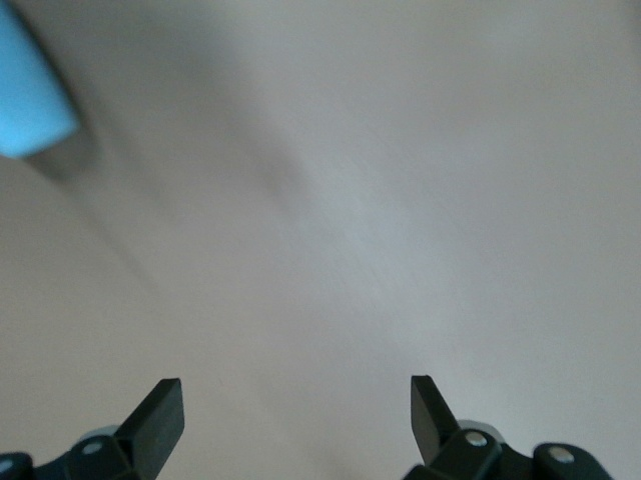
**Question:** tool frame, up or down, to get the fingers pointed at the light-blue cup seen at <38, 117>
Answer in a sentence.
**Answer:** In the gripper's frame, pointing straight at the light-blue cup seen at <38, 117> requires the gripper to move up.

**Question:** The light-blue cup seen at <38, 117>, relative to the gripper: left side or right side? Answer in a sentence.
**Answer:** Relative to the gripper, the light-blue cup seen at <38, 117> is on the left.

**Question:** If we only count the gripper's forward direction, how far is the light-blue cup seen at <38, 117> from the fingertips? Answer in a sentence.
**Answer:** The along-axis distance from the fingertips to the light-blue cup seen at <38, 117> works out to 122 millimeters.

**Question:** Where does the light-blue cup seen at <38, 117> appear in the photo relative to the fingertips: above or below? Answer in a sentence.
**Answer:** In the photo, the light-blue cup seen at <38, 117> is above the fingertips.

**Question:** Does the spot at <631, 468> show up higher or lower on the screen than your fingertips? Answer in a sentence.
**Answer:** In the picture, the spot at <631, 468> appears lower than the fingertips.

